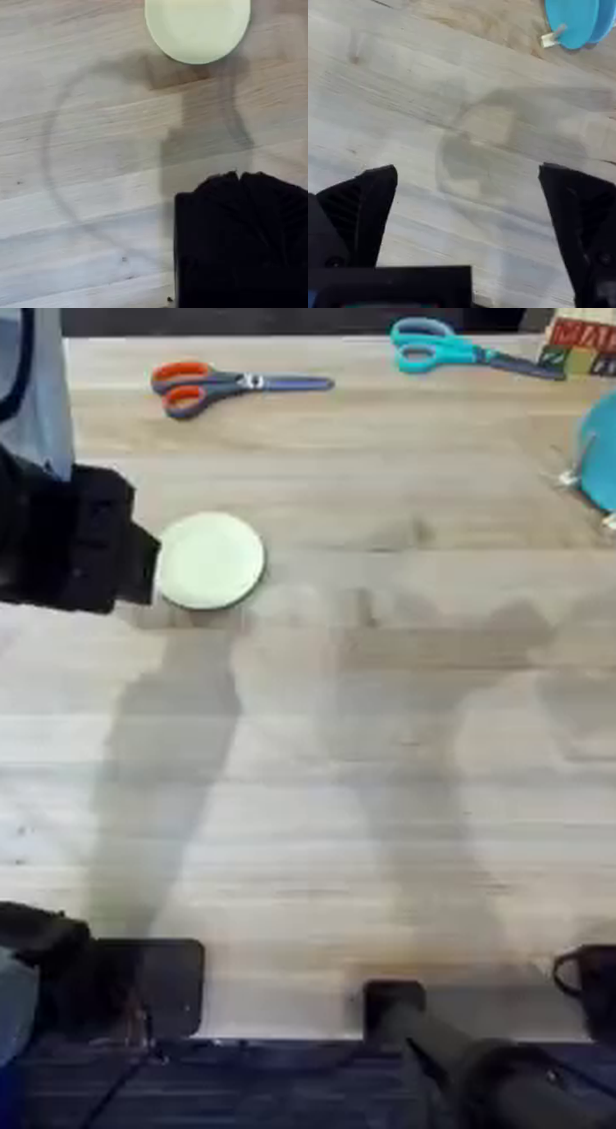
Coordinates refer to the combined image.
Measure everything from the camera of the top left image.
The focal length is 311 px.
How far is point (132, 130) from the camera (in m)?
0.370
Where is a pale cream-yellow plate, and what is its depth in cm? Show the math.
Location: (198, 25)
Opposite edges: (150, 32), (245, 32)
Apparent size = 245 - 150 = 95 px
Actual size ≈ 10.5 cm
Distance from the camera = focal length · actual size / apparent size = 311 · 10.5 / 95 = 34.4 cm
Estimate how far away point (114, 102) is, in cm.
36.3
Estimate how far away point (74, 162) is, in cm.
37.5
